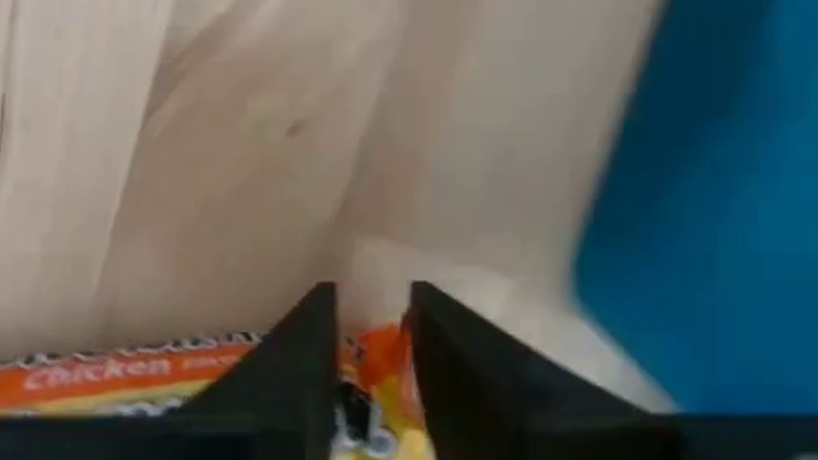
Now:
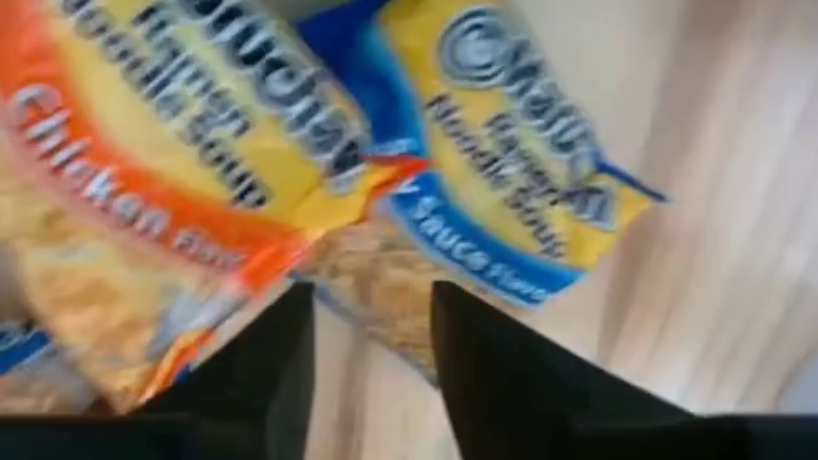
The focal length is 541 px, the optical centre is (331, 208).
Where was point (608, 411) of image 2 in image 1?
on the gripper
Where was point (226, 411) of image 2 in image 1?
on the gripper
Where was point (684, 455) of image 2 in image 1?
on the gripper
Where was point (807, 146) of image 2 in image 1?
out of view
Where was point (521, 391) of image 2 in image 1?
on the gripper
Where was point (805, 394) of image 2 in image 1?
out of view
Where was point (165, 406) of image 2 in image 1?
on the gripper
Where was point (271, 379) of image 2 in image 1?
on the gripper
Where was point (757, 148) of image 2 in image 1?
out of view
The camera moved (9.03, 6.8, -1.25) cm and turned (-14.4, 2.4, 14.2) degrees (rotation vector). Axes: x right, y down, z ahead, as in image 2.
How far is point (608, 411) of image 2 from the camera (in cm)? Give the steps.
In image 1: it moves with the camera, so can't triangulate
Depth by eye: about 5.9 cm
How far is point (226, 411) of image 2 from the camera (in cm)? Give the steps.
In image 1: it moves with the camera, so can't triangulate
Depth by eye: about 5.8 cm
